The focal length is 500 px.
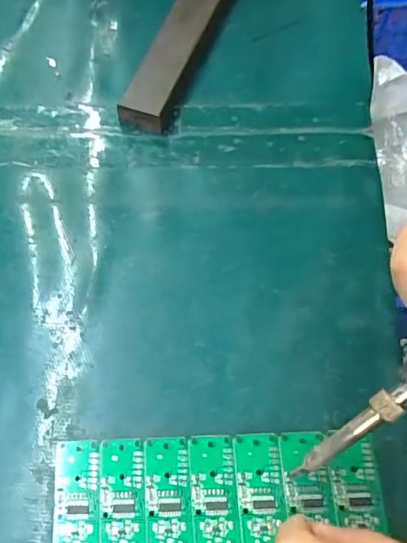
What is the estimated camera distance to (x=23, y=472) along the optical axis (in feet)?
0.76

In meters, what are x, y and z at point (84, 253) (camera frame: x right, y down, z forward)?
(-0.071, -0.009, 0.297)

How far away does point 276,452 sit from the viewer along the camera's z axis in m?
0.23

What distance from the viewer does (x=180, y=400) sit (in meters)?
0.25

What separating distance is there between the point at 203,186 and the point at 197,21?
128mm

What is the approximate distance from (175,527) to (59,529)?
0.177 ft

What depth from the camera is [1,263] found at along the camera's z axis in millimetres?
292

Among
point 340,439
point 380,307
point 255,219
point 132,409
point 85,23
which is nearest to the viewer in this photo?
point 340,439

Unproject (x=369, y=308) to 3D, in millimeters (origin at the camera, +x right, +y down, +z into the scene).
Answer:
(89, 22, 284)

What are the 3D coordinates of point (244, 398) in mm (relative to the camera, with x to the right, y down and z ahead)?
(21, 67, 258)

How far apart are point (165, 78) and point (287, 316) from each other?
0.17m

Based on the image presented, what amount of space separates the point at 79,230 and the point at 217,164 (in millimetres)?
96

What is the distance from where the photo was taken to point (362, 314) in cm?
28.2

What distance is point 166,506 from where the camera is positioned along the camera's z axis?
21.8 centimetres

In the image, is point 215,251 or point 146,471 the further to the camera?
point 215,251

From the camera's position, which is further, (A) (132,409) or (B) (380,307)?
(B) (380,307)

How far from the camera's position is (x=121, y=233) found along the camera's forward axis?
30.5cm

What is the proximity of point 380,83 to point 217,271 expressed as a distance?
0.69 metres

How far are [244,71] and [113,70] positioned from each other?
0.297ft

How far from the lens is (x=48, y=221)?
0.31 meters

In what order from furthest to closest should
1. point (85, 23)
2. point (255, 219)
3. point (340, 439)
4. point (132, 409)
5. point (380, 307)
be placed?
point (85, 23) → point (255, 219) → point (380, 307) → point (132, 409) → point (340, 439)

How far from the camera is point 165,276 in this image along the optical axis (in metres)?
0.29

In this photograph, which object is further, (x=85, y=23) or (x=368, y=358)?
(x=85, y=23)
